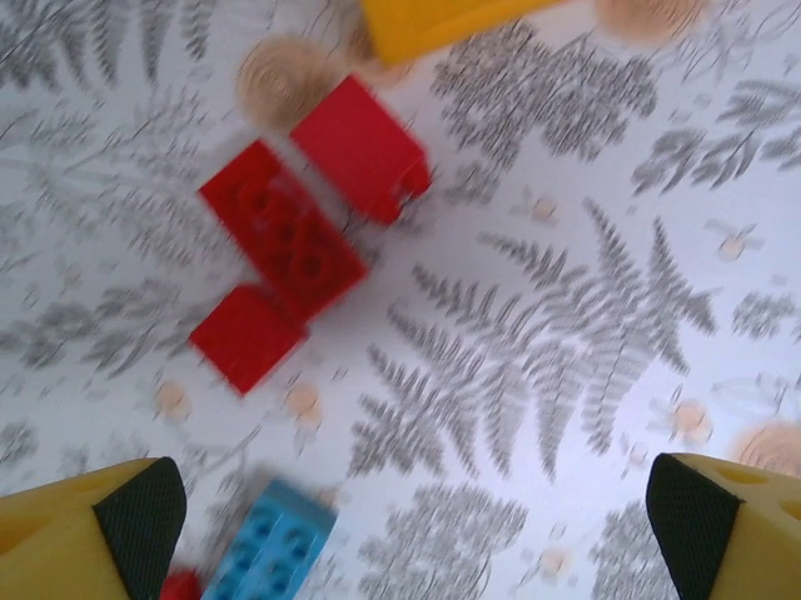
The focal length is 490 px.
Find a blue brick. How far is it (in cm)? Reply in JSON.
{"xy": [269, 544], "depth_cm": 18.7}
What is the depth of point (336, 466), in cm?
20.3
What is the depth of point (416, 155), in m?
0.165
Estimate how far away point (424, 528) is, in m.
0.201
